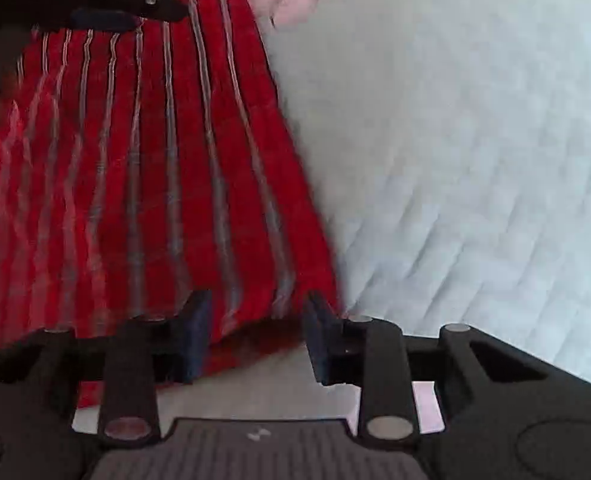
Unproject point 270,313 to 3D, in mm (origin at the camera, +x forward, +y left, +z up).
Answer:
(189, 10, -32)

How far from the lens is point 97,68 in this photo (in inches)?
10.87

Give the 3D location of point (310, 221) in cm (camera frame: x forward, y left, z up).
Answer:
(20.2, -0.7, 0.8)

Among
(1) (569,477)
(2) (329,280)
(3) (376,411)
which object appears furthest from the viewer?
(2) (329,280)

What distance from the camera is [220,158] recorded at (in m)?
0.227

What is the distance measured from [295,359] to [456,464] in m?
0.137

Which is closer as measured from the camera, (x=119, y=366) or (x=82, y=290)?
(x=119, y=366)

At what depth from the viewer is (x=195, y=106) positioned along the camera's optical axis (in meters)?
0.244

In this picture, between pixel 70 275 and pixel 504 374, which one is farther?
pixel 70 275

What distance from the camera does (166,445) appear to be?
0.055 metres

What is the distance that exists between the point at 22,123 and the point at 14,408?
0.292m

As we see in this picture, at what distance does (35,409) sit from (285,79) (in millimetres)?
221

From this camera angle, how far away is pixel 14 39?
17.8 centimetres

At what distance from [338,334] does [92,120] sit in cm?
23.4

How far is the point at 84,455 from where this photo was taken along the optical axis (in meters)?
0.051

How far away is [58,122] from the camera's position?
0.266 metres

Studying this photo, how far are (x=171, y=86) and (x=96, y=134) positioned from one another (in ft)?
0.188

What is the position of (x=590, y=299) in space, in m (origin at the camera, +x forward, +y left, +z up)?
(0.145, -0.115, -0.025)

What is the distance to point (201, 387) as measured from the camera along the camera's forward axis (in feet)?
0.633

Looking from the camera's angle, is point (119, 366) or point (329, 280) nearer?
point (119, 366)

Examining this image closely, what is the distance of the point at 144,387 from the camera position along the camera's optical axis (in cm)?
7.0

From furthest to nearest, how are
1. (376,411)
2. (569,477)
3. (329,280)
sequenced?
(329,280), (376,411), (569,477)

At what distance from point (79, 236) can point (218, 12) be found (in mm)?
175
